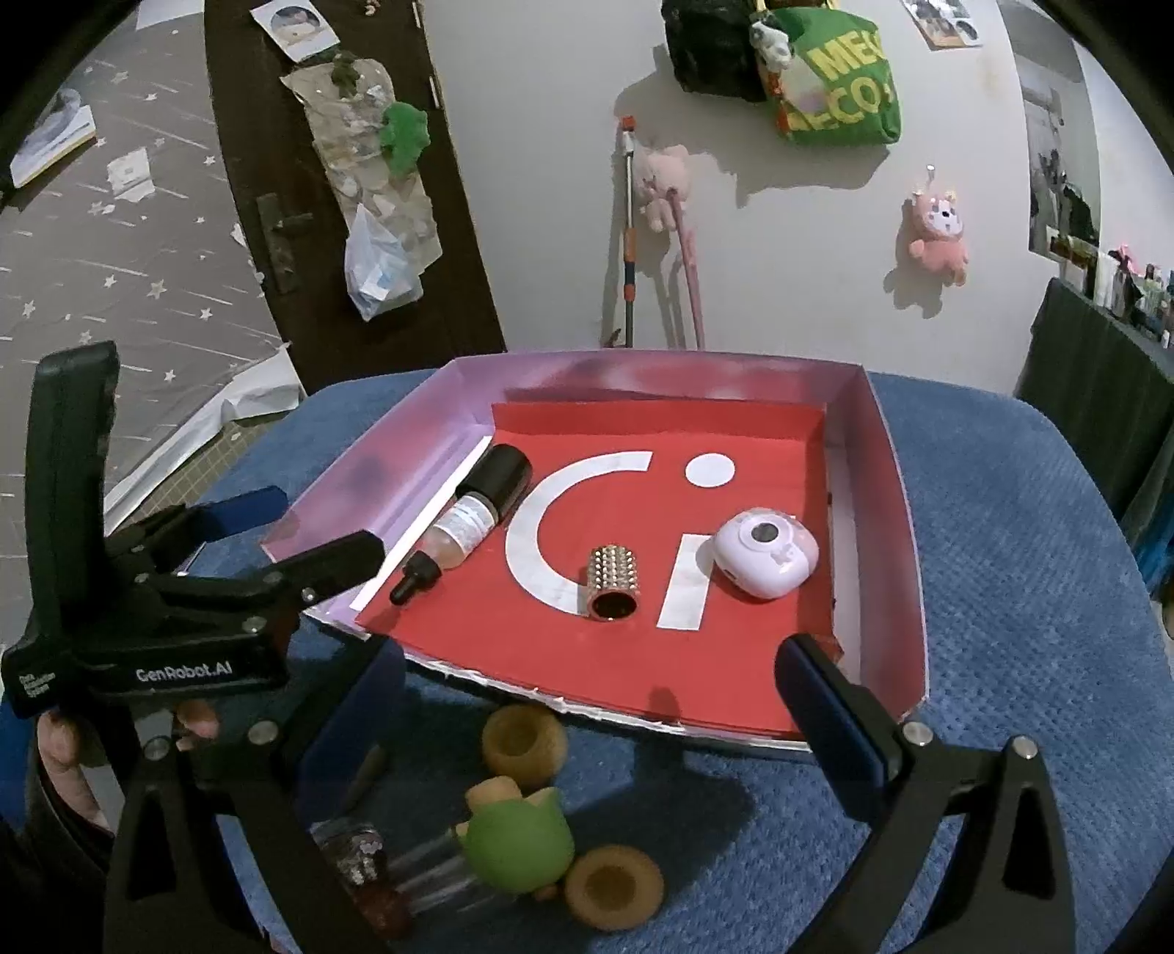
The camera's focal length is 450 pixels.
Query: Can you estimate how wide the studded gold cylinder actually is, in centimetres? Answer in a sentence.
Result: A grasp on the studded gold cylinder requires a jaw opening of about 2.3 cm.
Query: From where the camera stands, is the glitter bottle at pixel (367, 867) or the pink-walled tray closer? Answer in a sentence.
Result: Of the pink-walled tray and the glitter bottle at pixel (367, 867), the one nearer the lens is the glitter bottle.
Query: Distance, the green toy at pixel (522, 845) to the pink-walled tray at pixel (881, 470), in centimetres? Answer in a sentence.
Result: The Euclidean distance from the green toy to the pink-walled tray measures 22.0 cm.
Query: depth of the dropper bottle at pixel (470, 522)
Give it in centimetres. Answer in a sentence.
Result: The dropper bottle at pixel (470, 522) appears at a camera distance of 26.3 cm.
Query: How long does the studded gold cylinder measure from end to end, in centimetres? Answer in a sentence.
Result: The span of the studded gold cylinder along its longest direction is 3.7 cm.
